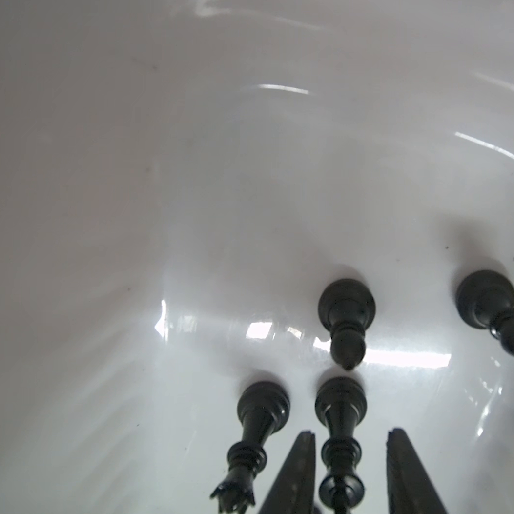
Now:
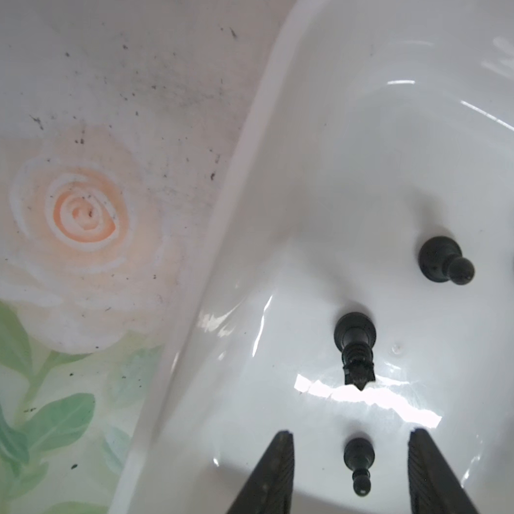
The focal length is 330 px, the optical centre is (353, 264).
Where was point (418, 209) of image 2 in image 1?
[308, 249]
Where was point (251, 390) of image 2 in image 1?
[169, 476]
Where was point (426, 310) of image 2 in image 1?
hidden
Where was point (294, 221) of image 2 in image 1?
[153, 294]
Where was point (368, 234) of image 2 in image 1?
[253, 291]
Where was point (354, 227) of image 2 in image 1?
[232, 286]
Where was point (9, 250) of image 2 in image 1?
out of view
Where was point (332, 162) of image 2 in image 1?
[179, 213]
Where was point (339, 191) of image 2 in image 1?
[199, 246]
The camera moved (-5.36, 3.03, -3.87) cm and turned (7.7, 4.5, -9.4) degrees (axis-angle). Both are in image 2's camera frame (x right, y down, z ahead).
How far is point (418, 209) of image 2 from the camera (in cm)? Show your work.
Same point in image 1: (308, 249)
Lens distortion: small
With the camera's turn undone = (308, 249) rotated by (-7.7, -4.5, 9.4) degrees = (281, 284)
Disparity in x = 281 - 418 = -137 px
Pixels from centre = 281 - 353 = -72 px
Depth = (focal length * move right - pixels from centre * move ahead) / disparity = (330 * (-5.36) - (-72) * (-3.87)) / (-137) = (-1768.8 - 278.64) / (-137) = -2047.44 / (-137) = 14.9 cm
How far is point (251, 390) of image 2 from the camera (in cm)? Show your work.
Same point in image 1: (169, 476)
Lens distortion: small, but non-square pixels can throw off triangulation
Estimated depth ~ 16.2 cm
